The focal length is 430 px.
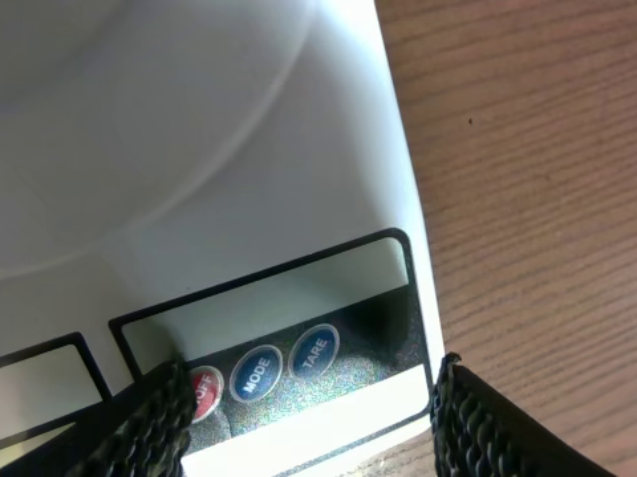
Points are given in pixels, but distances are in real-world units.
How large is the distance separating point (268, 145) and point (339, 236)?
0.025 metres

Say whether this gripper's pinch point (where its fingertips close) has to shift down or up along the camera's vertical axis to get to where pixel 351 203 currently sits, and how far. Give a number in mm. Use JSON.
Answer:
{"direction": "up", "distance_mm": 42}

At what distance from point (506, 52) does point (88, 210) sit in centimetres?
11.8

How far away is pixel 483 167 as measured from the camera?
0.128m

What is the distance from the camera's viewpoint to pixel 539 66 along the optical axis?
12.9 cm

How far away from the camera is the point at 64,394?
0.088 metres

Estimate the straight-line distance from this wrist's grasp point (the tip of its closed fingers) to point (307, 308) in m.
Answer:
0.018

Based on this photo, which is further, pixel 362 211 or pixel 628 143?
pixel 628 143

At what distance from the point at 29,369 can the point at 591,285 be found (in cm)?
16.2

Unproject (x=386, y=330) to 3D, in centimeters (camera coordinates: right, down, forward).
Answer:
(1.7, 2.3, 10.6)

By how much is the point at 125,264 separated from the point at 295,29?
5.8 cm

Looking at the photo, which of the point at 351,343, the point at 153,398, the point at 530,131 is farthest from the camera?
the point at 530,131

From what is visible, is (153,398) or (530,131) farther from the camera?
(530,131)

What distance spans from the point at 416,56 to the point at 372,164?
43mm

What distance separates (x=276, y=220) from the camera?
0.303 feet

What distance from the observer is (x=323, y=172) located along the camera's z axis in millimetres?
93

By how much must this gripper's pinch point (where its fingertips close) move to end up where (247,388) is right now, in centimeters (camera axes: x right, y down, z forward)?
(-1.5, 0.1, 0.5)

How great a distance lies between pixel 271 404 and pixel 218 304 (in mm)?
30

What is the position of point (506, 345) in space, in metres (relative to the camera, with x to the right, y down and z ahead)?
(0.061, 0.035, 0.139)

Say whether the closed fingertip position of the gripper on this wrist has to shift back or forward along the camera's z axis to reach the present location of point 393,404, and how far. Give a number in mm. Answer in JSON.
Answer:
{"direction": "forward", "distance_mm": 18}

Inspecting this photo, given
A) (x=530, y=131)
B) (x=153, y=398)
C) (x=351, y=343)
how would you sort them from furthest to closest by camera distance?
(x=530, y=131), (x=351, y=343), (x=153, y=398)

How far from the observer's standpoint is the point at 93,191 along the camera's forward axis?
0.265 ft

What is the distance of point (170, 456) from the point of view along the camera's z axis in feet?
0.309

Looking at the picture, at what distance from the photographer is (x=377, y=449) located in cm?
11.6

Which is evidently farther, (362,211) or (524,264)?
(524,264)

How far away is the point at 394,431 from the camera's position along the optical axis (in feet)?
0.380

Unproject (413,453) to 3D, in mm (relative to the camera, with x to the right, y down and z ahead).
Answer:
(30, 68, 135)
